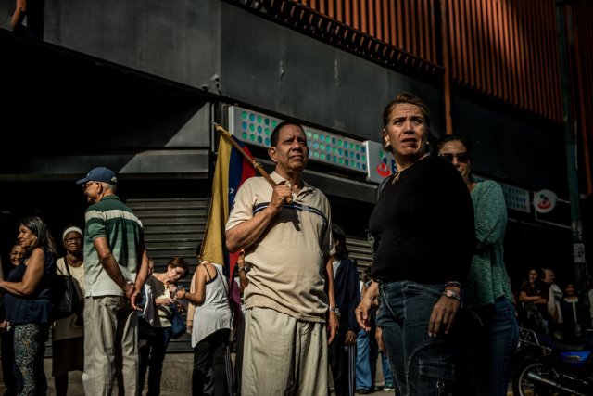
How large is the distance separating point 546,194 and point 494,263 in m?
14.1

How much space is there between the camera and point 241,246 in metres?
4.49

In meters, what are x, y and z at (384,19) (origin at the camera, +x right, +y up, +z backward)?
(1.62, 3.29, -13.94)

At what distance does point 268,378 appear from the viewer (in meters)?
4.27

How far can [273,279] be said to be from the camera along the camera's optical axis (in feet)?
14.4

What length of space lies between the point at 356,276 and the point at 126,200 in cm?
411

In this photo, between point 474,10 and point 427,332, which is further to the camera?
point 474,10

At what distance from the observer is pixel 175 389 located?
10.1 m

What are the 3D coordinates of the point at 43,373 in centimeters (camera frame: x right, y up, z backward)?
(-241, -167, -716)

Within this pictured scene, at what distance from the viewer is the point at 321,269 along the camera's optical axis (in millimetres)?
4613

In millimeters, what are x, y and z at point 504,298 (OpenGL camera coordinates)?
(1150, -553, -4164)

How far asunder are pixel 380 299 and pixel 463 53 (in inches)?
520

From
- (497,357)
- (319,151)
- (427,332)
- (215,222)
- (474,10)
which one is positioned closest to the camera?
(427,332)

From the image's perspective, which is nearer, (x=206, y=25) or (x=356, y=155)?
(x=206, y=25)

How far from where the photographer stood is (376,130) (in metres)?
13.5

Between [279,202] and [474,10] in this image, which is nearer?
[279,202]

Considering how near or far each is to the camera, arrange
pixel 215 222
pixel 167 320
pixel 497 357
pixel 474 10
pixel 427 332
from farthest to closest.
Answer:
pixel 474 10
pixel 167 320
pixel 215 222
pixel 497 357
pixel 427 332

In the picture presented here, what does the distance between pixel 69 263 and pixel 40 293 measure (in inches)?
57.1

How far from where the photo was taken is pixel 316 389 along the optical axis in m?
4.46

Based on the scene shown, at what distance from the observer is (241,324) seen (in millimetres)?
6637

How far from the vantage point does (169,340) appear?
31.5 feet

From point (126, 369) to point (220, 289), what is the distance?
5.69ft

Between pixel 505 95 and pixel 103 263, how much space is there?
12.6 metres
